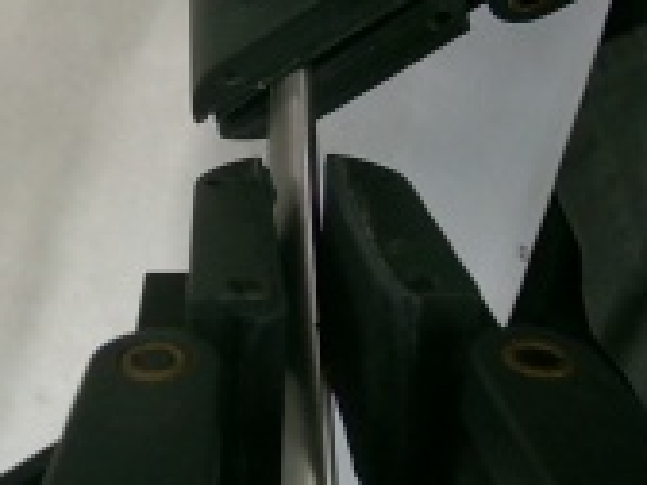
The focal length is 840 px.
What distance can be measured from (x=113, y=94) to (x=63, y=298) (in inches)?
1.63

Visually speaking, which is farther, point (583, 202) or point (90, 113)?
point (583, 202)

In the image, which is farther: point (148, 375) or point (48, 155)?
point (48, 155)

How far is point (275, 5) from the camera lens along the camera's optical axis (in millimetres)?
94

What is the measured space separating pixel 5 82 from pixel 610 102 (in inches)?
7.19

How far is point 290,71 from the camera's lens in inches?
3.91

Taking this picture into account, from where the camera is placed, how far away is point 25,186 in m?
0.157

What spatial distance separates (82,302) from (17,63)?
0.048m

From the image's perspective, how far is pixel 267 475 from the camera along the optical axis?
0.078m

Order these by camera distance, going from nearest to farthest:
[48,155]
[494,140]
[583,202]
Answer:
[48,155] < [494,140] < [583,202]

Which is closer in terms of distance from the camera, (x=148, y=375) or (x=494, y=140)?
(x=148, y=375)

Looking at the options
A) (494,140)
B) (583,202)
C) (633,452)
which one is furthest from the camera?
(583,202)

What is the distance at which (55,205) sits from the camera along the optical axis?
0.521 ft

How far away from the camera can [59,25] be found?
15.8 cm

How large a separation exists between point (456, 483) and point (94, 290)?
10.3cm

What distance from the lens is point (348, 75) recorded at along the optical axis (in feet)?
0.339

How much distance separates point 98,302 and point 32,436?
0.028 meters

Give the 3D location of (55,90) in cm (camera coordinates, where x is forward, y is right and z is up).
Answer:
(15.8, -5.3, 3.0)

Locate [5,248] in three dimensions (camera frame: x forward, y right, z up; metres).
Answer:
(0.156, -0.061, -0.001)

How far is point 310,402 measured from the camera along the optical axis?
9.2cm

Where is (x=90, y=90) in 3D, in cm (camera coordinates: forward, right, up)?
(16.0, -4.6, 3.0)

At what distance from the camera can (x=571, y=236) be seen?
0.254 metres
